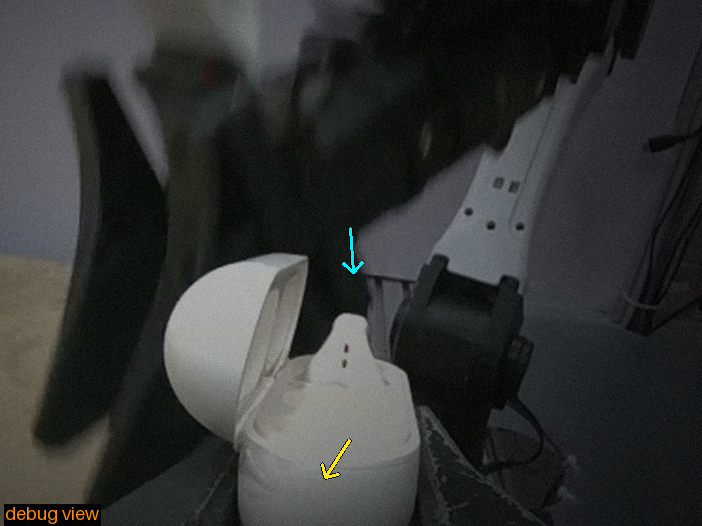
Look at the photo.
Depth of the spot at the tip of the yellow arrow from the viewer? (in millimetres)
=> 89
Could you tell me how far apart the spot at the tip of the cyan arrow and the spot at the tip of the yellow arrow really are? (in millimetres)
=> 128
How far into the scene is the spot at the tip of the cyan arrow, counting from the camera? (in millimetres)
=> 215
